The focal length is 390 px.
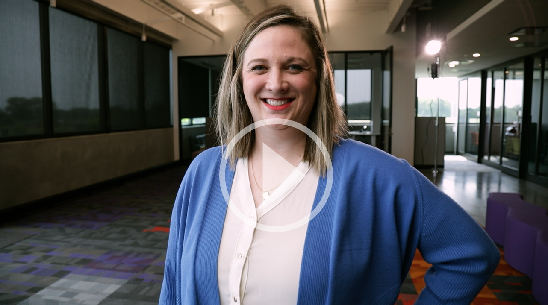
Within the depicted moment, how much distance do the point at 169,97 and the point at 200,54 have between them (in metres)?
1.35

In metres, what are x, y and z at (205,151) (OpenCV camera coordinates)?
(-0.22, 0.00, 1.23)

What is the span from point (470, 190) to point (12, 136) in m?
7.02

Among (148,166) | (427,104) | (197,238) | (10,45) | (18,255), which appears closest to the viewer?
(197,238)

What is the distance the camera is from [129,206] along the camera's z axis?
5668mm

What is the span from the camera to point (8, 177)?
16.2 feet

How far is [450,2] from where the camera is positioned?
655cm

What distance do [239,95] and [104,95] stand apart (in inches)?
261

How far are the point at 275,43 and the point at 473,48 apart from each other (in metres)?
7.77

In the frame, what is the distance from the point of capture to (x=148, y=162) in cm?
855

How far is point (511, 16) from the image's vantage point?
16.8ft

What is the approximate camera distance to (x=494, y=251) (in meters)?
0.94

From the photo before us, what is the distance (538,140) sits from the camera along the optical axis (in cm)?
697

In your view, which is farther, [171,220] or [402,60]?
[402,60]

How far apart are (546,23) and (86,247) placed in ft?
20.6

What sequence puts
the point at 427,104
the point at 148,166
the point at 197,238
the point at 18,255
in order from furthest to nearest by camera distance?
the point at 427,104
the point at 148,166
the point at 18,255
the point at 197,238

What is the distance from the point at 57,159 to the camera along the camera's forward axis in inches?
228

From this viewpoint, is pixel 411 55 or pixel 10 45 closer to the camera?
pixel 10 45

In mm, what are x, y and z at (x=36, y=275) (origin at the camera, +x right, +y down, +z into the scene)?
(-1988, 1031, 3244)

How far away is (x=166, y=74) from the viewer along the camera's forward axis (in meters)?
9.71

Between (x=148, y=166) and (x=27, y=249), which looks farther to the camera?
(x=148, y=166)

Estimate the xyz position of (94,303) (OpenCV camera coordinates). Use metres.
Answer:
(-1.29, 1.09, 2.78)

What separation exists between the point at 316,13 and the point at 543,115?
14.4 ft
